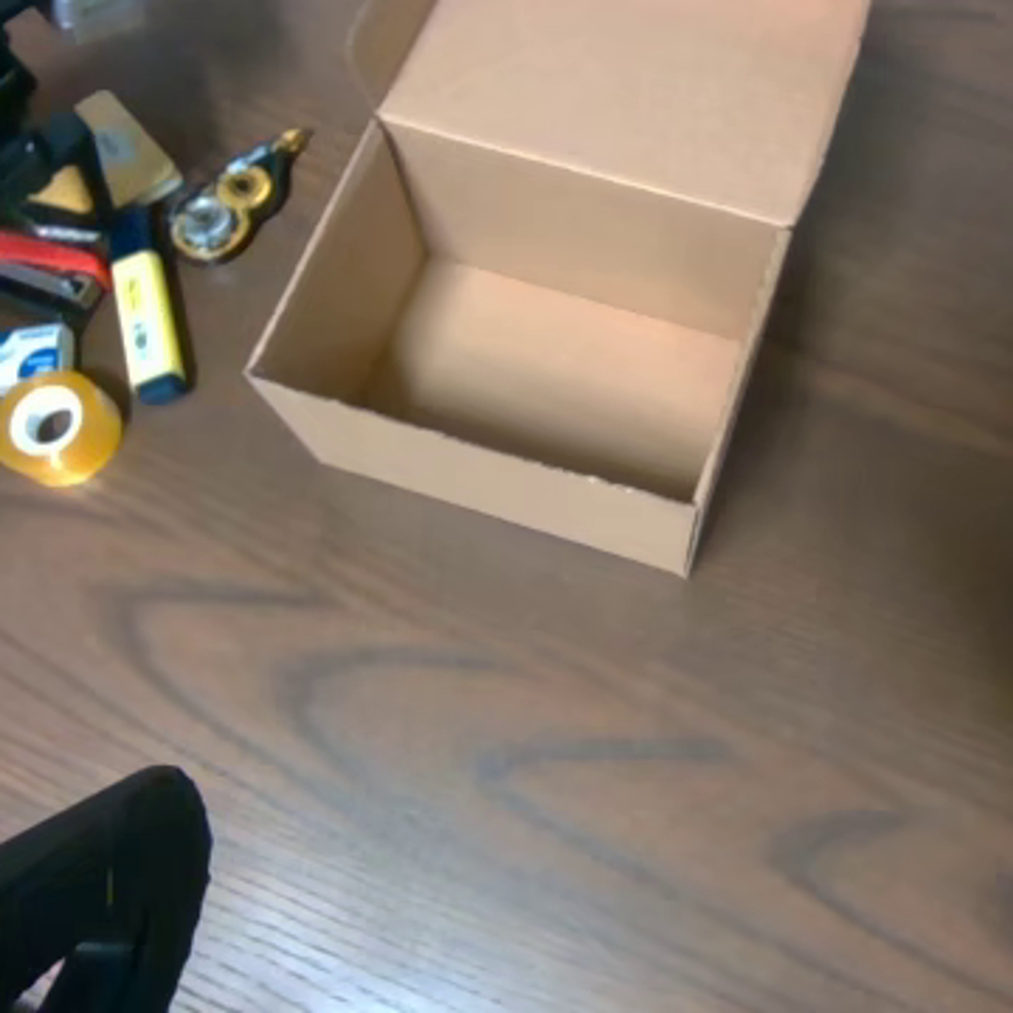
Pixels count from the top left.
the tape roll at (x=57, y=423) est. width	56 mm
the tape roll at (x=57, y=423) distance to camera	458 mm
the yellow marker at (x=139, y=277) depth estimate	474 mm
